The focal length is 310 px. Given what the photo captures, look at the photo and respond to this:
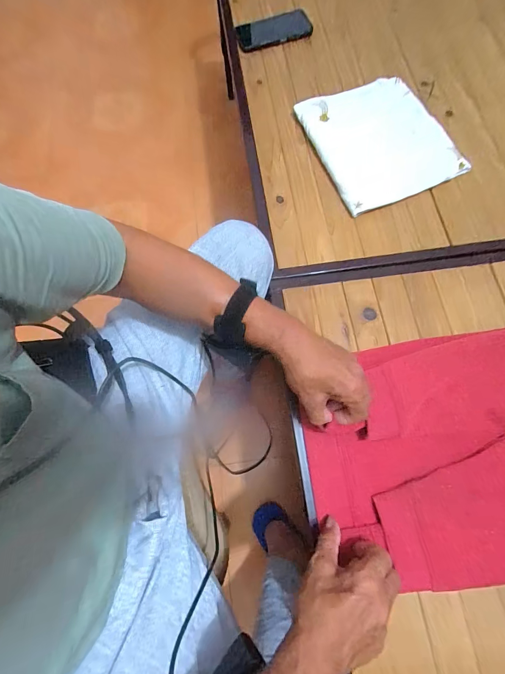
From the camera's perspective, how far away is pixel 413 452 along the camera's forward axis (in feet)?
1.399

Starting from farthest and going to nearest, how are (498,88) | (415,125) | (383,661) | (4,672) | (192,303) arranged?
1. (498,88)
2. (415,125)
3. (383,661)
4. (192,303)
5. (4,672)

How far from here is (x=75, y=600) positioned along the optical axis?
0.845ft

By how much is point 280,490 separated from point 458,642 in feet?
1.383

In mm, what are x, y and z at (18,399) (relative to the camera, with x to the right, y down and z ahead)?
(-180, 48, 241)

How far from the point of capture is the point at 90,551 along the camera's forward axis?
0.889 feet

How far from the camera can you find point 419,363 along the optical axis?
1.433 feet

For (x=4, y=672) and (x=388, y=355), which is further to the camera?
(x=388, y=355)

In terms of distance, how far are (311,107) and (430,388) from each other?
1.812ft

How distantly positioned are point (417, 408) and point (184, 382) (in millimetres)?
332

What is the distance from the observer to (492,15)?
2.304 feet

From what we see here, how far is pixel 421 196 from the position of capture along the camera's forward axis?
56.0cm

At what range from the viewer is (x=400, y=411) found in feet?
1.425

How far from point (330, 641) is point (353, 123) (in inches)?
29.18

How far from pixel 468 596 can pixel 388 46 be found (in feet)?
3.749

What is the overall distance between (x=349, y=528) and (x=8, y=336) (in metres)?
0.436

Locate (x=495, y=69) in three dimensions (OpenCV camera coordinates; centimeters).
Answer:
(59.9, -65.8, 77.0)

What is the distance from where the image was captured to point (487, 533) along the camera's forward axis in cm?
39.9

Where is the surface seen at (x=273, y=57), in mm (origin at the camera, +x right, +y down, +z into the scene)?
(48, -655, 732)

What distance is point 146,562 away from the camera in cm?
33.3

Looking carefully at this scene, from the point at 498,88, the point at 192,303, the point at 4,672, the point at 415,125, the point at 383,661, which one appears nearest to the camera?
the point at 4,672

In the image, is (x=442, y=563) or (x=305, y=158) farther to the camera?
(x=305, y=158)
